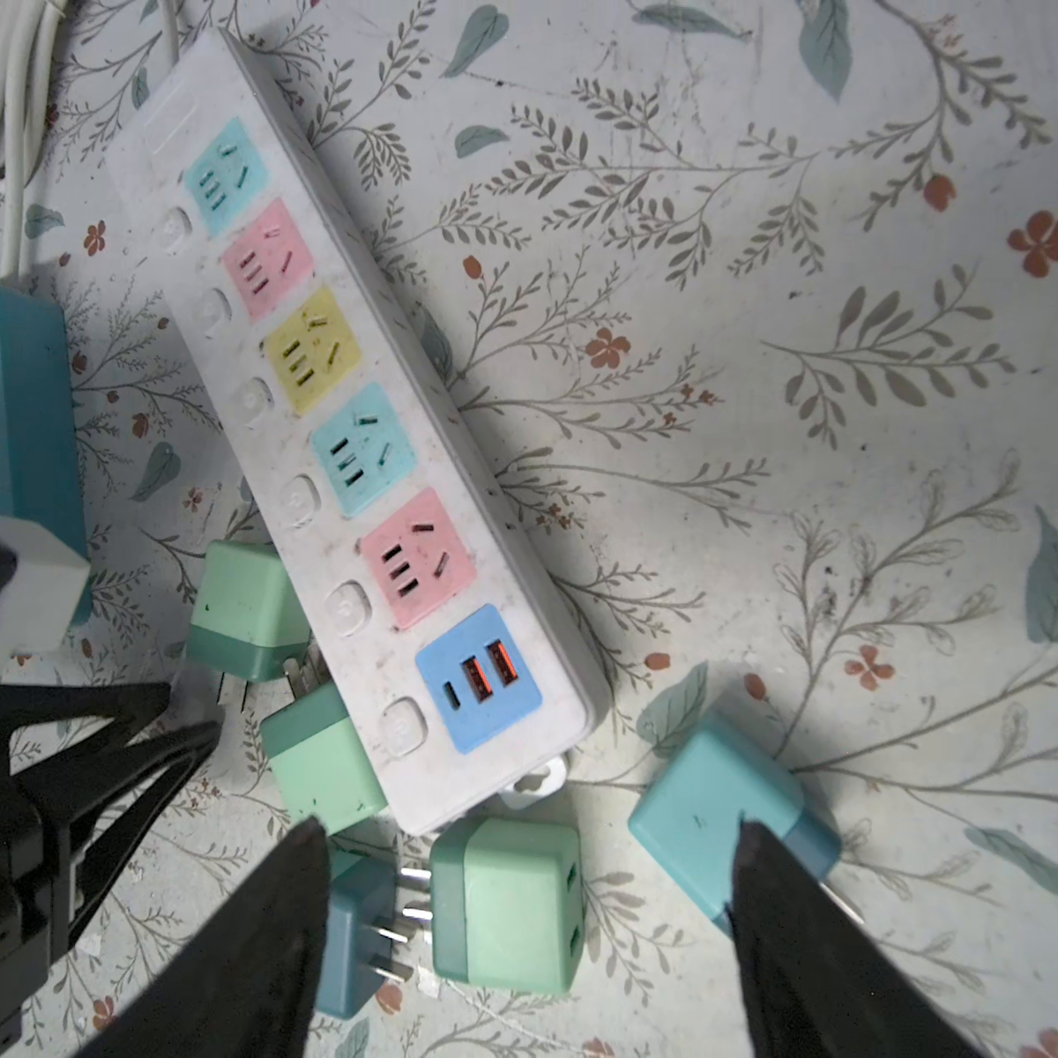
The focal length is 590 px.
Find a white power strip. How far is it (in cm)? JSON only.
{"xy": [458, 659], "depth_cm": 19.1}
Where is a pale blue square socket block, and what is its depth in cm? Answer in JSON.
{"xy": [723, 784], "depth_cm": 16.6}
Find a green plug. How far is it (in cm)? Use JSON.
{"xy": [505, 912], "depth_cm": 18.5}
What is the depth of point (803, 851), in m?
0.16
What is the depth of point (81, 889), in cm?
20.9
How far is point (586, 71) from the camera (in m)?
0.22
